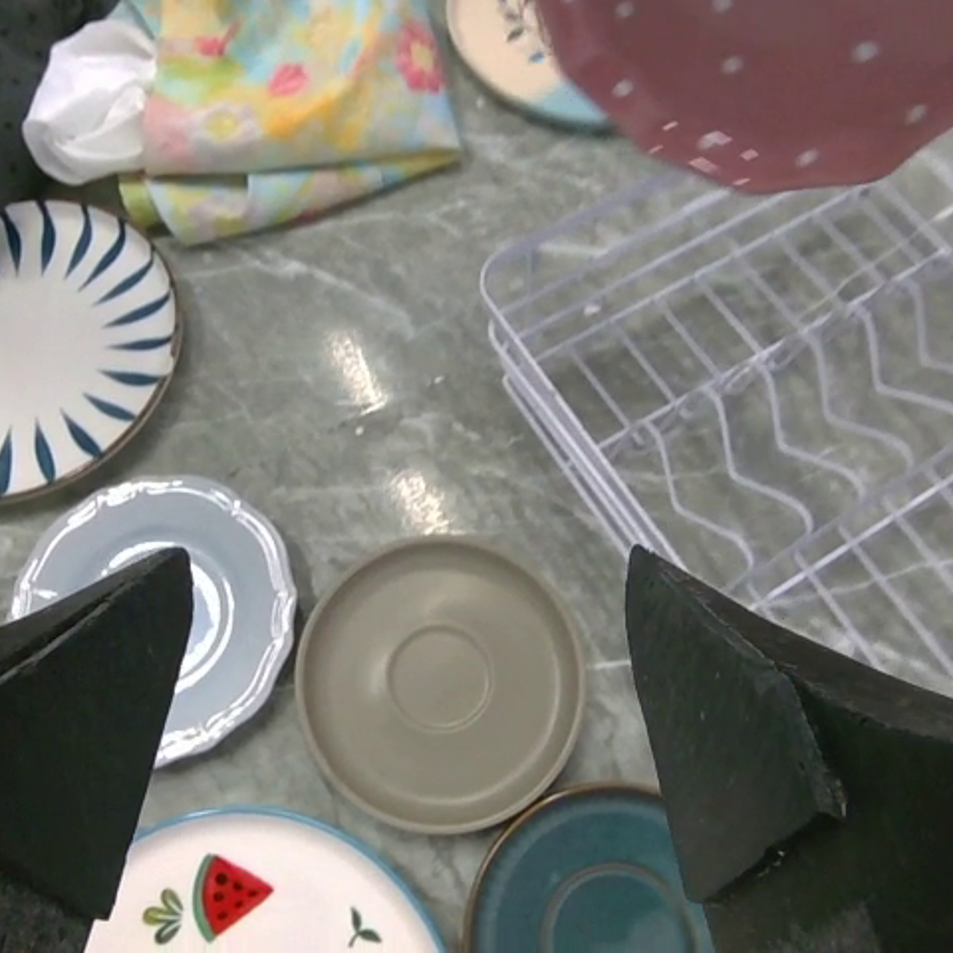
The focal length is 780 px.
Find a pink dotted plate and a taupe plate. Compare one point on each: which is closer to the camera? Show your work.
Pink dotted plate: at (759, 94), depth ~ 31.0 cm
Taupe plate: at (441, 666), depth ~ 39.6 cm
Comparison: 31.0 < 39.6
Closer to the camera: pink dotted plate
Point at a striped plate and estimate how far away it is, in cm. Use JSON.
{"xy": [12, 348], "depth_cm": 46.7}
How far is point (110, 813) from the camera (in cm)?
11.2
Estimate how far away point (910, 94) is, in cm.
27.8
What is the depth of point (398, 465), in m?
0.441
